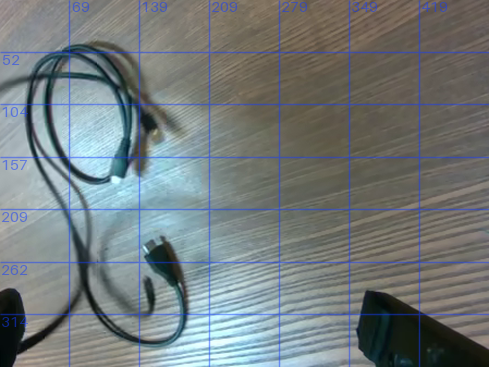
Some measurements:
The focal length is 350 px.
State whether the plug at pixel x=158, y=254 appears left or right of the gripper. left
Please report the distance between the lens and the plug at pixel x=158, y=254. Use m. 0.359
